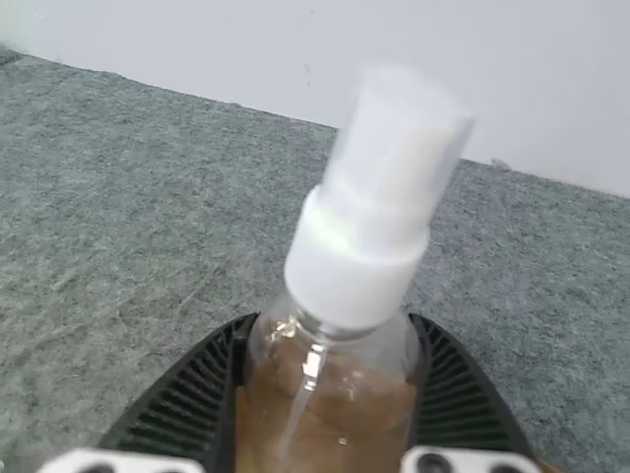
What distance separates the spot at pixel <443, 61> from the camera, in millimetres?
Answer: Estimated at 298 mm.
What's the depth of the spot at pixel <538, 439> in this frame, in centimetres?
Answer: It's 19.4 cm away.
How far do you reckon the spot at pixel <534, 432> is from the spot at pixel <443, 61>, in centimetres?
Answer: Best guess: 22.7 cm.
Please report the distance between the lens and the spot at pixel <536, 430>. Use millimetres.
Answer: Roughly 196 mm.
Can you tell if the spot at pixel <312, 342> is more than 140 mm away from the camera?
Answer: no
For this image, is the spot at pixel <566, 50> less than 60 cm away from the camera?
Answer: yes
